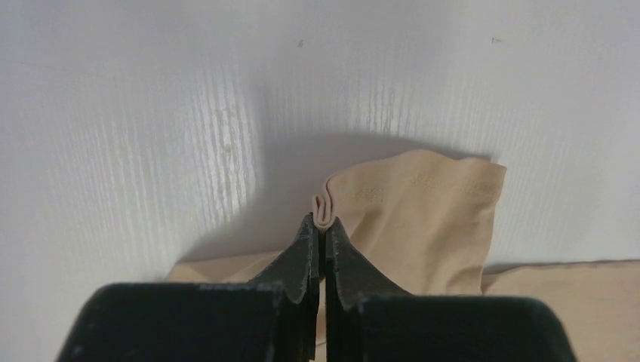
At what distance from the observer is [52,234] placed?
17.8 centimetres

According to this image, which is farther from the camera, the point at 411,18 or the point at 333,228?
the point at 411,18

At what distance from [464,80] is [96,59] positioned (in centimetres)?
18.5

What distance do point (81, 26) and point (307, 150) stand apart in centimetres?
11.8

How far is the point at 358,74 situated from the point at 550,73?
4.41 inches

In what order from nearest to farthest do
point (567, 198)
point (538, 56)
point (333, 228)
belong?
point (333, 228)
point (538, 56)
point (567, 198)

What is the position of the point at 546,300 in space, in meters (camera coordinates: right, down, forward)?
(0.165, 0.088, 0.242)

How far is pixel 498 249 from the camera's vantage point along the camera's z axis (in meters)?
0.225

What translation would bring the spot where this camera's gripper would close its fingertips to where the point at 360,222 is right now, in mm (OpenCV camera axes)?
(21, 5, 40)

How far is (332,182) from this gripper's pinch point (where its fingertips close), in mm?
34

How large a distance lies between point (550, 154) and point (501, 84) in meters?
0.061

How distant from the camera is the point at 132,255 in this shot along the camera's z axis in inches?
7.44

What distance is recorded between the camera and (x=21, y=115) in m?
0.155

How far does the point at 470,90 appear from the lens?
0.594 feet

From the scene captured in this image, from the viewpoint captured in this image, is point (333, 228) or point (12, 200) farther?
point (12, 200)

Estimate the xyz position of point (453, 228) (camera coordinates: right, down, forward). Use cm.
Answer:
(7.9, 2.7, 20.1)

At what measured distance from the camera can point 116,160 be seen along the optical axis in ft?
0.552

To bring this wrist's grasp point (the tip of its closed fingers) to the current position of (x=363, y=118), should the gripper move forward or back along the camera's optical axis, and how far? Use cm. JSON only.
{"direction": "forward", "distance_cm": 2.9}

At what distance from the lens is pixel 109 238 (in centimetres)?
18.3

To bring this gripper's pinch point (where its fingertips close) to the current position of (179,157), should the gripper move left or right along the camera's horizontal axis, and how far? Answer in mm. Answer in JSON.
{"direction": "left", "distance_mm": 76}

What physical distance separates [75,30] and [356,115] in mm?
137

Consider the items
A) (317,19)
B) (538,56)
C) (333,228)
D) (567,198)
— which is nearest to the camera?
(333,228)

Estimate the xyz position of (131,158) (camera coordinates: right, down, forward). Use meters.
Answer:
(-0.101, -0.013, 0.169)

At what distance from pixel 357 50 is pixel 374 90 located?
22 millimetres

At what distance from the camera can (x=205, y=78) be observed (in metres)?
0.160

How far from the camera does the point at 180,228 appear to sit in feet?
0.613

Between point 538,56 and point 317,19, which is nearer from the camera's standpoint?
point 317,19
